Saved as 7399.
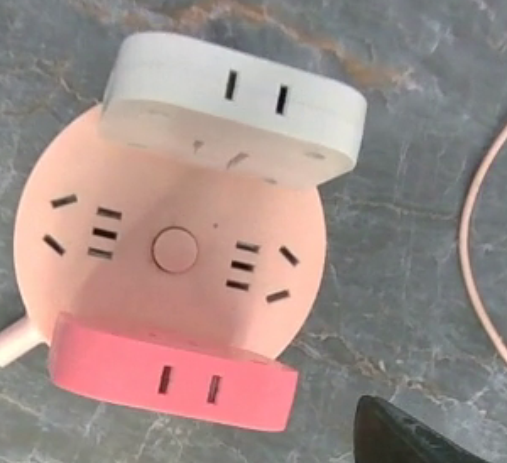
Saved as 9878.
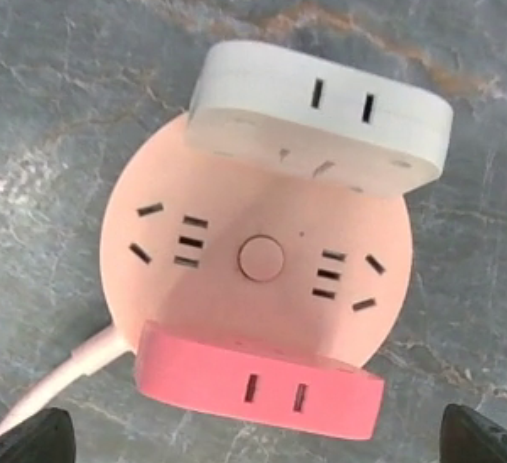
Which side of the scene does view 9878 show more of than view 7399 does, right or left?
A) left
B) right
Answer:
A
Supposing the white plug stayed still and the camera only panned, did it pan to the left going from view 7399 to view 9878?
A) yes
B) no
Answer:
A
